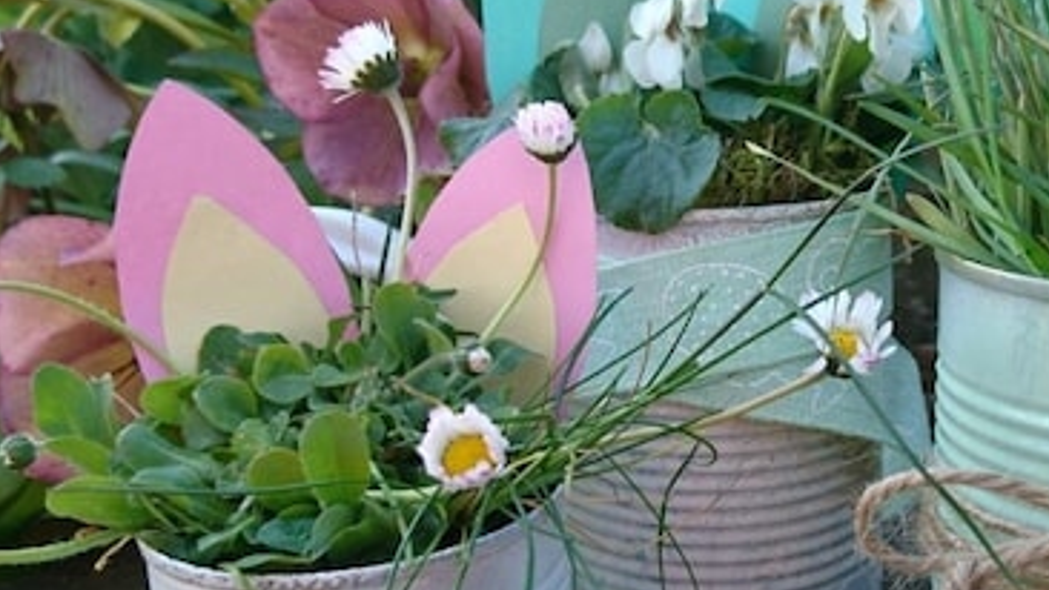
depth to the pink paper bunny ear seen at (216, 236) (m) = 0.410
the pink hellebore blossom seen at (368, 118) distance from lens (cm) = 48.5
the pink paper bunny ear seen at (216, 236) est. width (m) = 0.039
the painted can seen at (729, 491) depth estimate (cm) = 46.5
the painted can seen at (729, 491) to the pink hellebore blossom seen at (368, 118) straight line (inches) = 4.6
